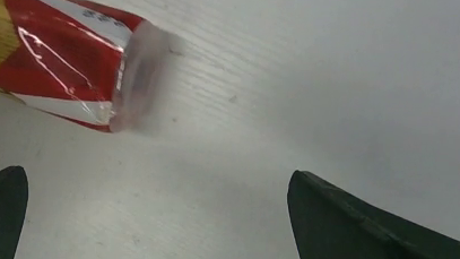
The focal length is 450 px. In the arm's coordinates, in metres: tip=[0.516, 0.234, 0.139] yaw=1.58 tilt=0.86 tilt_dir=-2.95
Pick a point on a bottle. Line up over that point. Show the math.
Bottle: pixel (76, 58)
Spot straight below the gripper: (204, 148)
Gap right in the picture: about -0.060 m
Gap up in the picture: about 0.051 m
Picture right, in the arm's axes = (cos(yaw), sin(yaw)) = (cos(1.58), sin(1.58)) = (-0.009, 1.000)
Picture up, in the arm's axes = (-sin(yaw), cos(yaw)) = (-1.000, -0.009)
Move = gap right * picture right + gap up * picture up = -0.060 * (-0.009, 1.000) + 0.051 * (-1.000, -0.009) = (-0.050, -0.060) m
Goal = tip + move = (0.516, 0.234) + (-0.050, -0.060) = (0.466, 0.174) m
Length of the move = sqrt((-0.050)^2 + (-0.060)^2) = 0.078 m
Lined up to begin with (within 0.02 m)? 0.078 >= 0.02, so no
